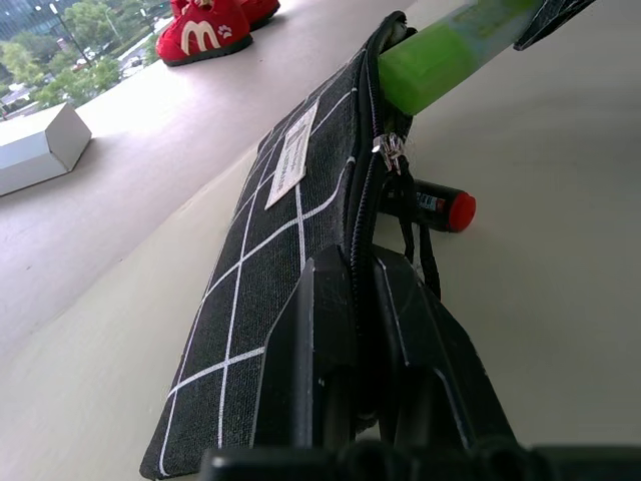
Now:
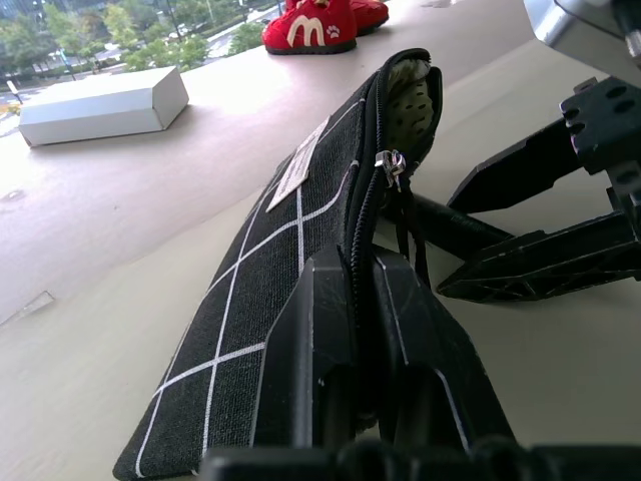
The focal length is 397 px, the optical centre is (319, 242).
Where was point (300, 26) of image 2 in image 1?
[191, 32]
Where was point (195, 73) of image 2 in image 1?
[95, 103]
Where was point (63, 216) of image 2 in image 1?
out of view
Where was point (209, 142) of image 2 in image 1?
[118, 175]
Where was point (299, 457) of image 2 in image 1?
on the gripper
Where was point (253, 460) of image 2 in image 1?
on the gripper
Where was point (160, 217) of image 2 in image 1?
[76, 267]
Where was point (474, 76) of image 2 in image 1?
hidden
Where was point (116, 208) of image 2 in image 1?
[29, 268]
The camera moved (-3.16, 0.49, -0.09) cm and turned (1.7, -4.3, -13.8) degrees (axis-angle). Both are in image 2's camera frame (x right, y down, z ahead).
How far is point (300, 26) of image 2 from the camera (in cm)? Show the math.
In image 1: (191, 32)
Lens distortion: small
Without the rotation = (191, 32) rotated by (-1.7, 4.3, 13.8) degrees = (275, 30)
Disparity in x = 275 - 300 = -25 px
Pixels from centre = 275 - 319 = -44 px
Depth = (focal length · move right - pixels from centre · move ahead) / disparity = (397 · (-3.16) - (-44) · (-0.09)) / (-25) = (-1254.52 - 3.96) / (-25) = -1258.48 / (-25) = 50.3 cm
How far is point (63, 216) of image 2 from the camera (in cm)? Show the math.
In image 1: out of view, so can't triangulate
Depth ≈ 28.5 cm
